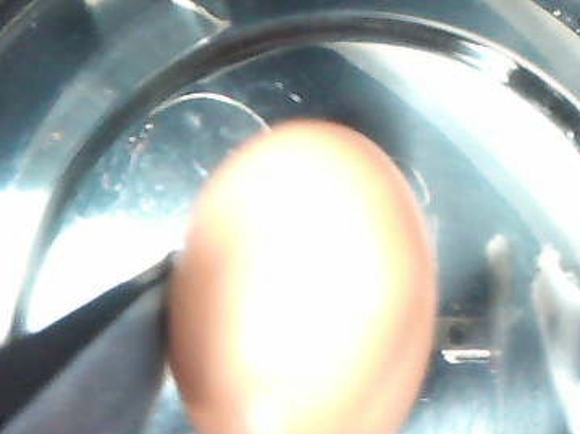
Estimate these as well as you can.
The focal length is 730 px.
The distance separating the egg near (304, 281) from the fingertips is 32 mm.
